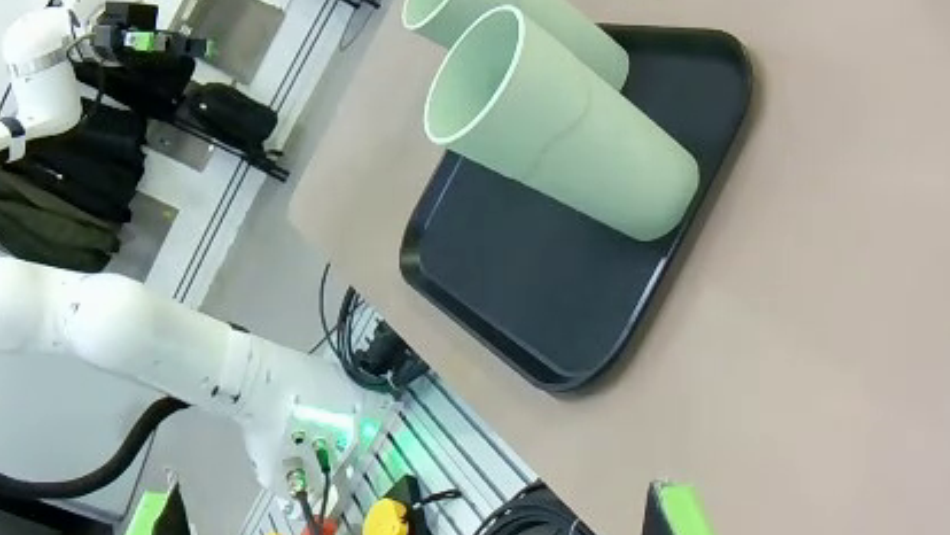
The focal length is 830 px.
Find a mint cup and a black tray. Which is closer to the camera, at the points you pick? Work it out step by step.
Mint cup: pixel (512, 104), depth ≈ 41.8 cm
Black tray: pixel (554, 288), depth ≈ 57.8 cm
Comparison: 41.8 < 57.8
Closer: mint cup
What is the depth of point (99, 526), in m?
4.633
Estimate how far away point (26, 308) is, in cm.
85.7
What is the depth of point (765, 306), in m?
0.418
